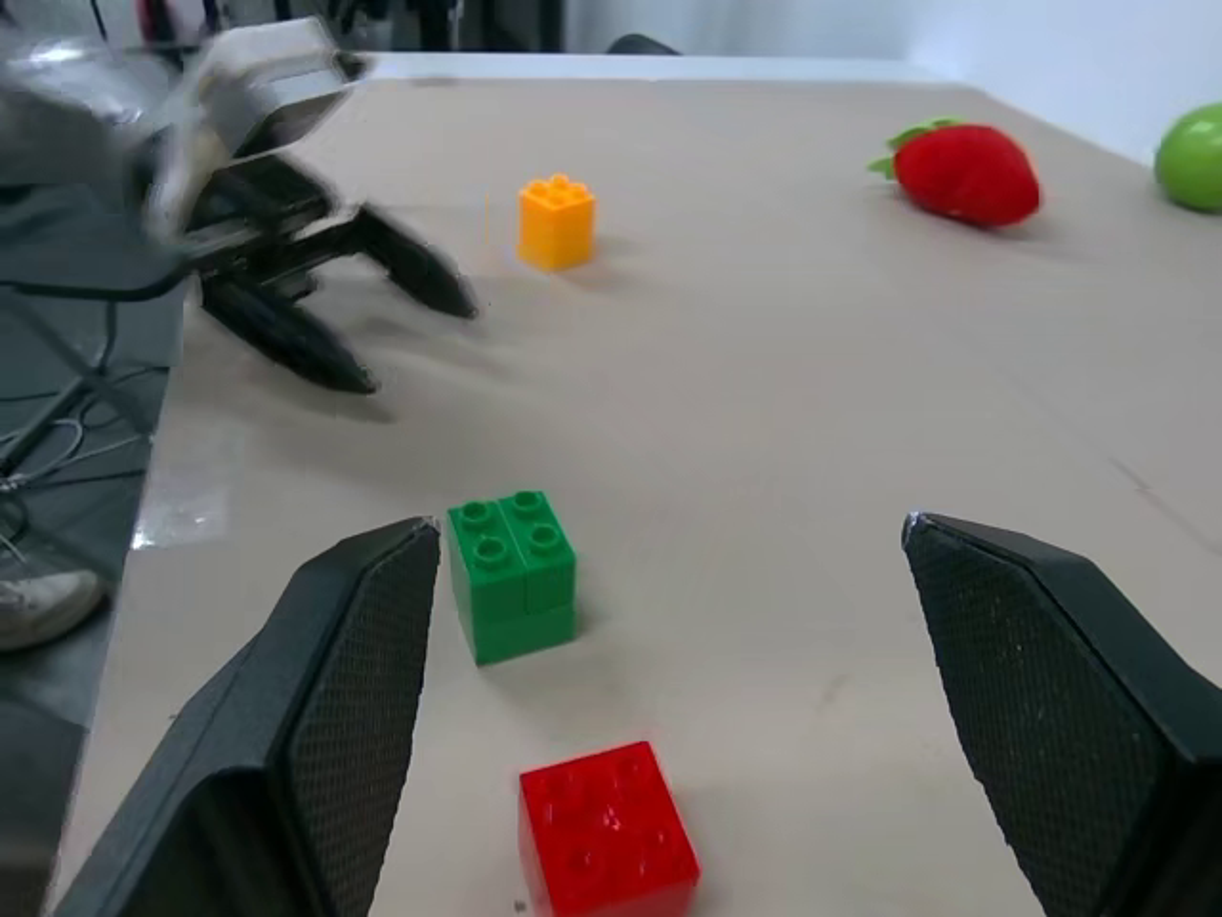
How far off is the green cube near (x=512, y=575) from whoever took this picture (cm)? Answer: 20.0
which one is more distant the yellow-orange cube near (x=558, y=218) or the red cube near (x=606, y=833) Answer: yellow-orange cube
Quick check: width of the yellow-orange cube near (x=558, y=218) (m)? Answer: 0.040
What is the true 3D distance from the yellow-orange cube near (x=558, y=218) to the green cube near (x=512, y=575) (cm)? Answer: 24.3
